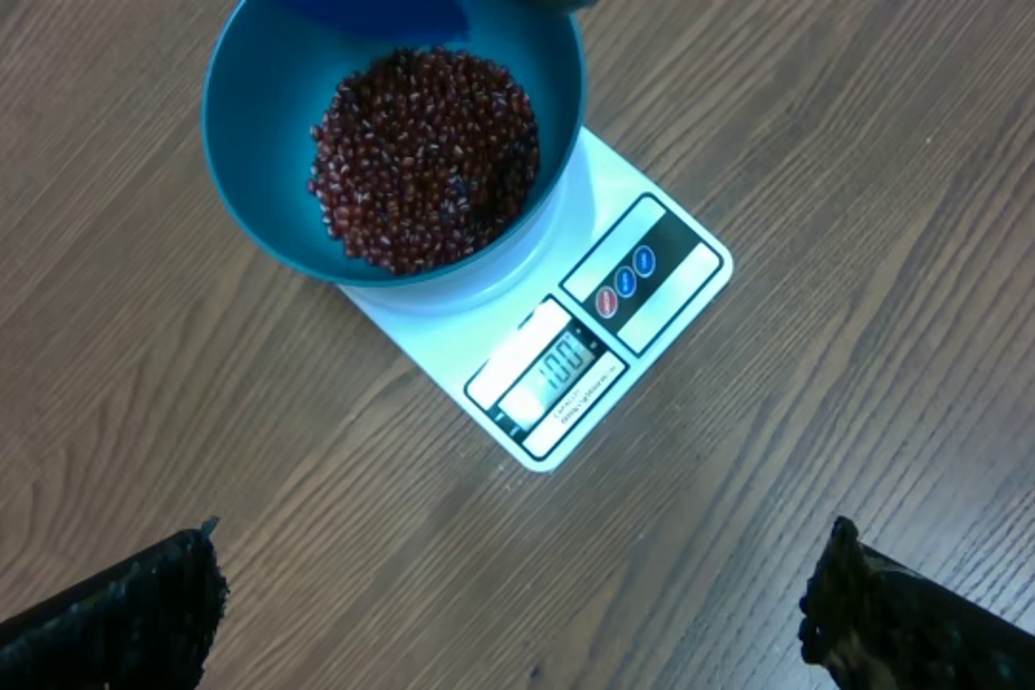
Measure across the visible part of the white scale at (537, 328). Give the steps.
Physical span ≈ 15.2 cm
Edge pixels: (442, 385), (645, 176)
Span in the image = sqrt((645 - 442)^2 + (385 - 176)^2) = 291 px
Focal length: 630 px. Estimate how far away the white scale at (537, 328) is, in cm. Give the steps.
Distance = focal length * physical span / span in the image = 630 * 15.2 / 291 = 32.9 cm
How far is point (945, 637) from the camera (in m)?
0.068
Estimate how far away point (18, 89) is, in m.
0.411
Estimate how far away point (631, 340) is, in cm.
31.9
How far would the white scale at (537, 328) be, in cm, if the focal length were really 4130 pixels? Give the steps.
Distance = focal length * physical span / span in the image = 4130 * 15.2 / 291 = 215.7 cm
